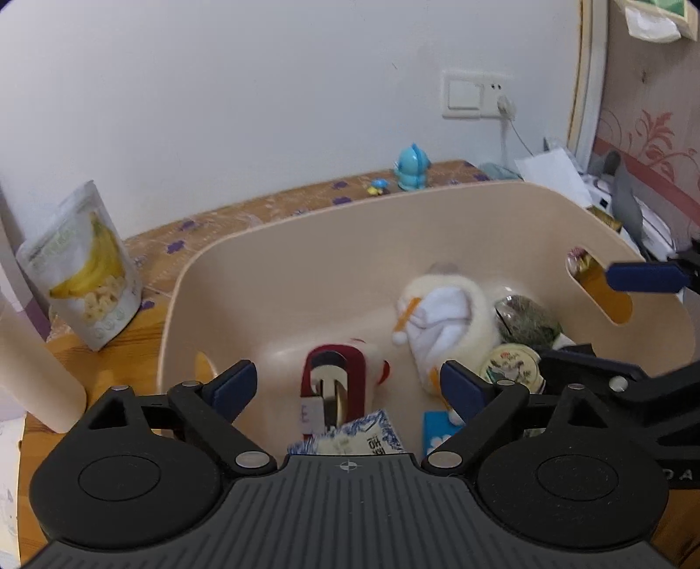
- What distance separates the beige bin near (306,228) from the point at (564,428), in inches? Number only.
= 7.2
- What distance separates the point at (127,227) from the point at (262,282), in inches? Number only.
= 15.4
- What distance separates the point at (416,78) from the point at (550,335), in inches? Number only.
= 17.2
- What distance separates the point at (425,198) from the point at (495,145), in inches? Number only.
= 19.0
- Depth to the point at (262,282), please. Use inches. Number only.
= 8.7
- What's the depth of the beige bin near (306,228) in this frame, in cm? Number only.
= 21.0
